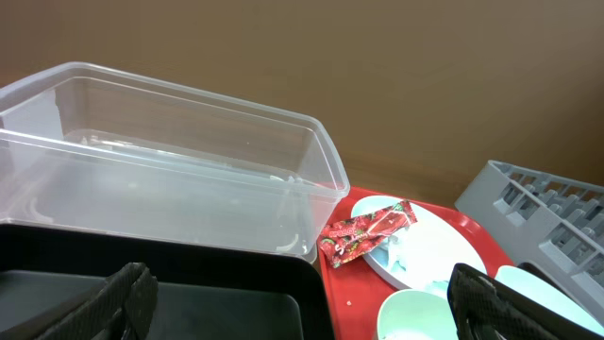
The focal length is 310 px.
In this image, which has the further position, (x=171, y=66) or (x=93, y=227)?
(x=171, y=66)

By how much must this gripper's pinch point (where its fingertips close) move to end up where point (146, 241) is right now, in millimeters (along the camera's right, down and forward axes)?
(-127, 24, 154)

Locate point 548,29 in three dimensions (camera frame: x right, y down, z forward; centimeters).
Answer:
(47.3, -27.1, 58.1)

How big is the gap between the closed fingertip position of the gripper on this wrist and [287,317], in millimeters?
203

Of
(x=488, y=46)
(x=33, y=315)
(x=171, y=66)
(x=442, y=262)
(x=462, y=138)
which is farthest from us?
(x=462, y=138)

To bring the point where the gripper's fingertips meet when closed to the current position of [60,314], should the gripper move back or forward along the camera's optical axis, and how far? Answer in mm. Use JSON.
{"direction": "back", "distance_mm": 33}

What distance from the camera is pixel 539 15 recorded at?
1.853 feet

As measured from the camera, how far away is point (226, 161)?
0.444 metres

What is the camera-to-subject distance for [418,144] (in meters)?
0.682

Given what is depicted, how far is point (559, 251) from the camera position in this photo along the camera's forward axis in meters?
0.399

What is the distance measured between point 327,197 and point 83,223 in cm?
22.9

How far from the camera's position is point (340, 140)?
651 millimetres

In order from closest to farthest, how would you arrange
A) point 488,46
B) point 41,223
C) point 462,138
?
point 41,223 → point 488,46 → point 462,138

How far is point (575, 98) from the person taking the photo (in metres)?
0.669

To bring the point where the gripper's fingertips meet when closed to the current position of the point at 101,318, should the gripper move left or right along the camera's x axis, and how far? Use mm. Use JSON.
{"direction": "left", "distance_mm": 46}

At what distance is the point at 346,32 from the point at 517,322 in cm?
55.3

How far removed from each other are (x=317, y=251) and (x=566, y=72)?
2.231 feet

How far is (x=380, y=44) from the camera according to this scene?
56.0 cm

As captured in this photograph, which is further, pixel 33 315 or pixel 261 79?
pixel 261 79

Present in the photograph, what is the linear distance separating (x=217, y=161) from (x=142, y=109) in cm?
11.8

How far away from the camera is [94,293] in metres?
0.071

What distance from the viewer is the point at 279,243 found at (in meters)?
0.327

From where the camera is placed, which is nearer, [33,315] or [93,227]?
[33,315]

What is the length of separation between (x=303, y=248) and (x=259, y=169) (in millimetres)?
161

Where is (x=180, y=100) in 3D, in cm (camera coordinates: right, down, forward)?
(-15.7, -9.1, 39.3)

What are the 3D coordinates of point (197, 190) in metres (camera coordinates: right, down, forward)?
(-0.090, 0.017, 0.263)

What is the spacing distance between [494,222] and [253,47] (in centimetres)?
49.7
